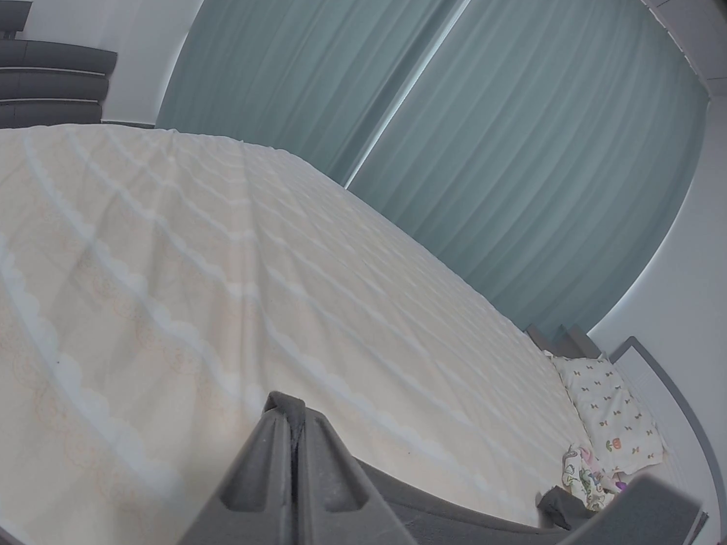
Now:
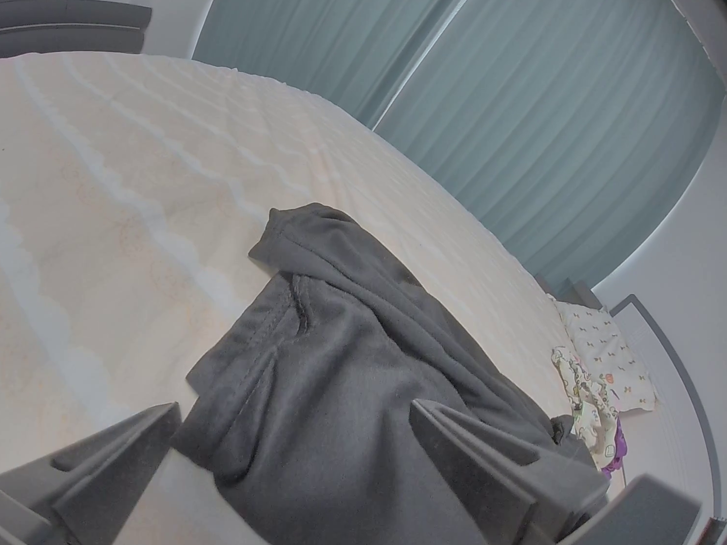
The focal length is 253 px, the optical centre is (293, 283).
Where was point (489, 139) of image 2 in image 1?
[476, 186]
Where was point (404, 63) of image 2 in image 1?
[381, 108]
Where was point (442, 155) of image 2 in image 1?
[425, 207]
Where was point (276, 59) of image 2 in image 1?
[245, 108]
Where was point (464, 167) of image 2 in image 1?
[450, 218]
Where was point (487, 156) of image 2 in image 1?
[475, 204]
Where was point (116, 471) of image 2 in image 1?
on the gripper
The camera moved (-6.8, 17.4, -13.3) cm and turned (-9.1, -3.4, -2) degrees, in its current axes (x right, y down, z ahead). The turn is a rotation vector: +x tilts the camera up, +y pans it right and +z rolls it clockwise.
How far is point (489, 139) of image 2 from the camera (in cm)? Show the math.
Same point in image 1: (476, 186)
Lens distortion: too large to triangulate
Depth by eye: about 104.5 cm
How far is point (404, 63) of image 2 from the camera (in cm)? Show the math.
Same point in image 1: (381, 108)
Lens distortion: too large to triangulate
Depth by eye: about 103.9 cm
